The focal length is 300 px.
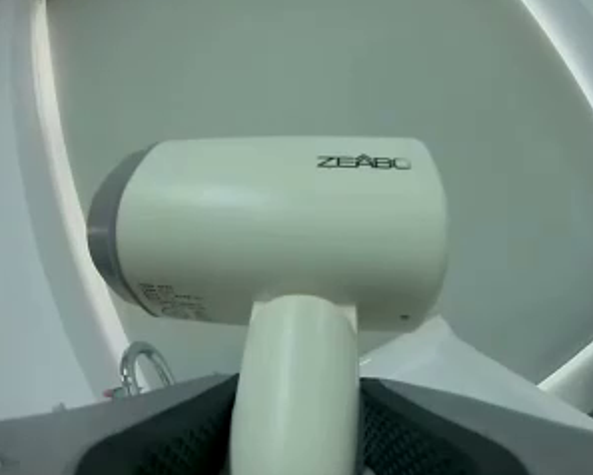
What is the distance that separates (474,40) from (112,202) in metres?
0.97

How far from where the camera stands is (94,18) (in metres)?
0.84

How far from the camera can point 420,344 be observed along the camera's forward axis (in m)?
0.54

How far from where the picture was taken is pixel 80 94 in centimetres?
83.0

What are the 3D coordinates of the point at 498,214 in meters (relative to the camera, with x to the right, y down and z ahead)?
(0.506, -0.058, 0.664)

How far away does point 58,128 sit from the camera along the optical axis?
83.0 cm

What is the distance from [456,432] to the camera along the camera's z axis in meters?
0.06

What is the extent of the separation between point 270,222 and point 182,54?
3.058 feet

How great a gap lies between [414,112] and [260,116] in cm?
39.5

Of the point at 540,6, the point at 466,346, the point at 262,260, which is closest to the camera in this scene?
the point at 262,260

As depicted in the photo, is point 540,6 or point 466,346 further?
point 540,6

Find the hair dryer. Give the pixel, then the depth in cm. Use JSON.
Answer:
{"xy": [278, 236], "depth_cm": 9.4}

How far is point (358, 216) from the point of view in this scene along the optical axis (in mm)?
93

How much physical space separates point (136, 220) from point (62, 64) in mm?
1245

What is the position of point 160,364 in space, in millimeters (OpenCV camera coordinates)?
(-245, 226, 497)

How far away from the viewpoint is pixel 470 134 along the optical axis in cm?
67.8

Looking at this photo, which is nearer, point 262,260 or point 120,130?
point 262,260

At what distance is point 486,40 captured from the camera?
26.54 inches
